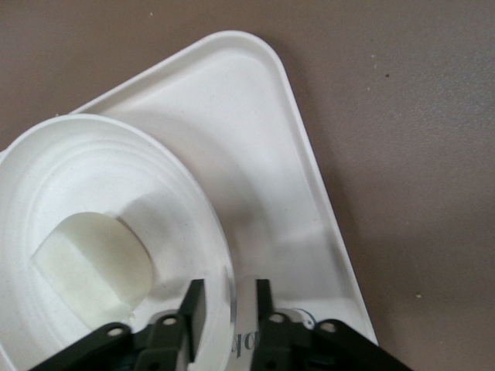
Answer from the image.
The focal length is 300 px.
How much jaw opening does the bun at (93, 267) require, in centimeters? Digits only.
6.0

Please report the distance between the lens and the tray at (247, 116). Measure in centimeters. Digits only.
16.6

Distance from the bun at (93, 267) to the plate at (101, 154), in centimeters? Digits only.
6.8

Given the bun at (93, 267) and the plate at (101, 154), return the one closer to the camera.
bun

